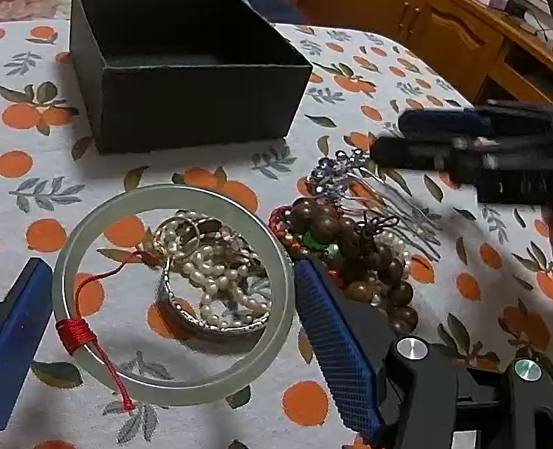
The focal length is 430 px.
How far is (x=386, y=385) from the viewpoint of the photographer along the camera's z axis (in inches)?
3.18

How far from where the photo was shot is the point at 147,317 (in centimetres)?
17.5

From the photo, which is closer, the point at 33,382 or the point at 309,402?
the point at 33,382

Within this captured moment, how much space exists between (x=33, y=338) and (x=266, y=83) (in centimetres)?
19.3

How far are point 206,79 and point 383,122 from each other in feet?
0.615

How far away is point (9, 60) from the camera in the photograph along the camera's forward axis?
0.840 ft

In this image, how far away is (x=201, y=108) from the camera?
9.16 inches

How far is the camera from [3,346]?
74 mm

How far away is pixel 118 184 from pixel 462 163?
173 mm

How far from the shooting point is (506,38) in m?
1.191

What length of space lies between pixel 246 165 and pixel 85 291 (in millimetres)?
127

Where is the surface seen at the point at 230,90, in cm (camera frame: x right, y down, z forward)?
(-2.5, -7.4, 23.2)

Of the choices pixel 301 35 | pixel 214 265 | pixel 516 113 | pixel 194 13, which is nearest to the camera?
pixel 214 265

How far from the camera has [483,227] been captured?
300 mm

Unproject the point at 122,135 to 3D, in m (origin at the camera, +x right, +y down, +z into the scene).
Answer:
(-0.083, -0.048, 0.220)

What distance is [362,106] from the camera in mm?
361

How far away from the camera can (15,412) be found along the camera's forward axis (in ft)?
0.416

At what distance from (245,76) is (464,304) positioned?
18.6cm

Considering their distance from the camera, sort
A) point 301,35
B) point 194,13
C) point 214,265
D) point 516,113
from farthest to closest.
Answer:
point 301,35
point 194,13
point 516,113
point 214,265

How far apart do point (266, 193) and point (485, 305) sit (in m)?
0.157

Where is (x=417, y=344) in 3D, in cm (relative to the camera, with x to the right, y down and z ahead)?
(3.1, 2.6, 8.8)

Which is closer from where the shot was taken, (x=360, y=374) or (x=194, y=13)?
(x=360, y=374)

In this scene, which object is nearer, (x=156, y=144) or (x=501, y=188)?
(x=501, y=188)
